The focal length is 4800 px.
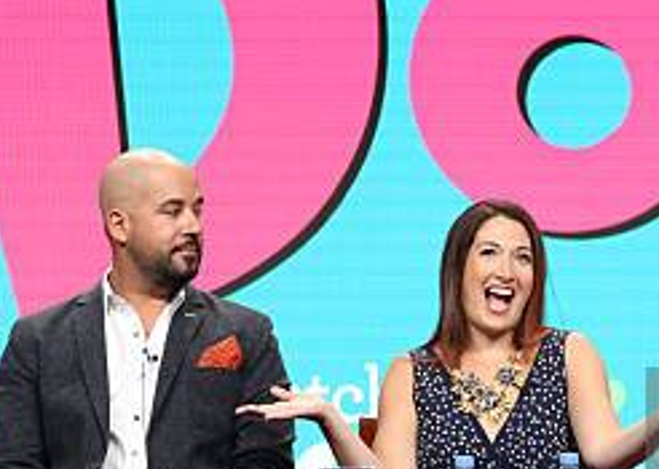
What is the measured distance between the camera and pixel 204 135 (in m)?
11.0

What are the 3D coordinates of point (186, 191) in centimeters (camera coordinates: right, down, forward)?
(-28, -8, 937)

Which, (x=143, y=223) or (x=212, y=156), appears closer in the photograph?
(x=143, y=223)

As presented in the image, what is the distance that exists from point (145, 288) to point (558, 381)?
0.84m

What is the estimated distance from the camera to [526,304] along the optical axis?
9507 mm

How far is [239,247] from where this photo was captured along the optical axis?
11.0 meters

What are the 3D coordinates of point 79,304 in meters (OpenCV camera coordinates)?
(-0.49, 0.14, 9.40)

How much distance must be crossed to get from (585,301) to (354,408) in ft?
1.93

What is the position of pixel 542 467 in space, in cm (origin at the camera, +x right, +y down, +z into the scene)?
(42, 46, 942)

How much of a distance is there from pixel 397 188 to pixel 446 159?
130 mm

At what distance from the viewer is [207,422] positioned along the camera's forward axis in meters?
9.19

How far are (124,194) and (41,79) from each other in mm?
1711

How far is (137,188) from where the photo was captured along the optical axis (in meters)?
9.33

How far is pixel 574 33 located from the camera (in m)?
11.0

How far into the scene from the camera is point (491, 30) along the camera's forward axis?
11.0 meters

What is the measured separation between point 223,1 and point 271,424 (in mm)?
2065

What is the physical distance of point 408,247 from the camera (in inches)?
434

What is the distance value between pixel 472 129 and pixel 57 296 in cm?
102

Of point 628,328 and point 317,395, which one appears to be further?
point 628,328

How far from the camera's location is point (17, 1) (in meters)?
11.0
